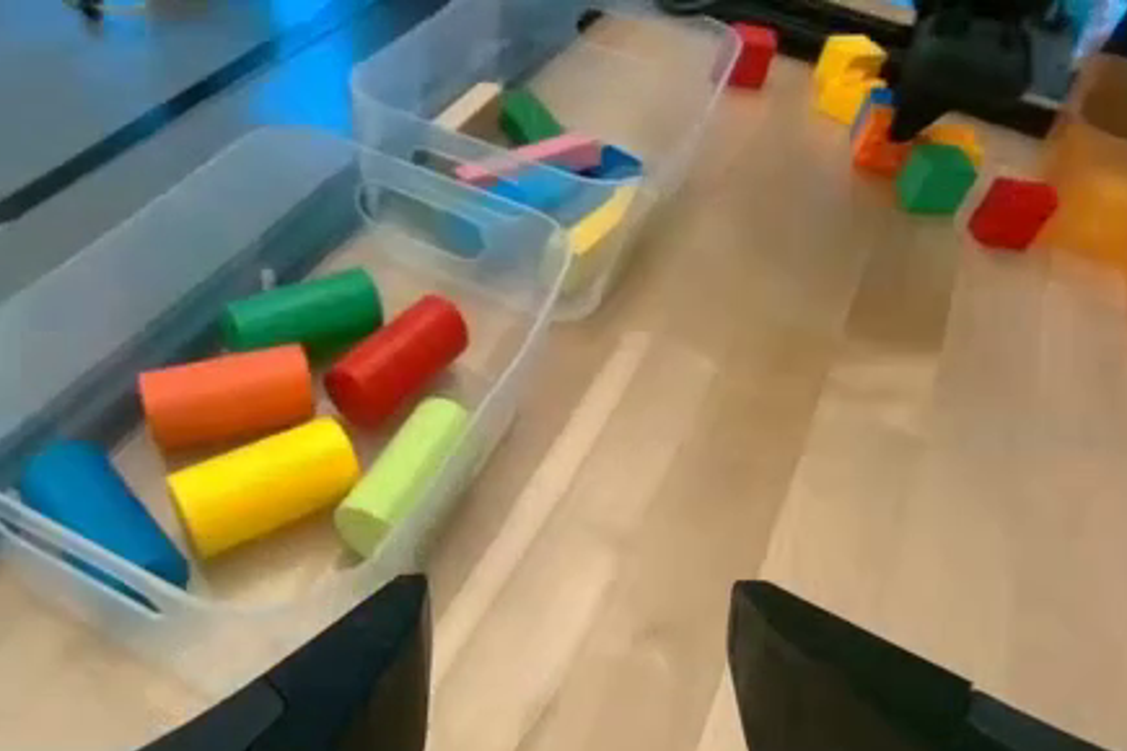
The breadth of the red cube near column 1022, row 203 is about thirty-five millimetres.
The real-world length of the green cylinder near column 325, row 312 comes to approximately sixty-five millimetres.
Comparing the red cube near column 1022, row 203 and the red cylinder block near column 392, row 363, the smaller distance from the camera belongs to the red cylinder block.
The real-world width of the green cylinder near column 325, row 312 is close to twenty-six millimetres.
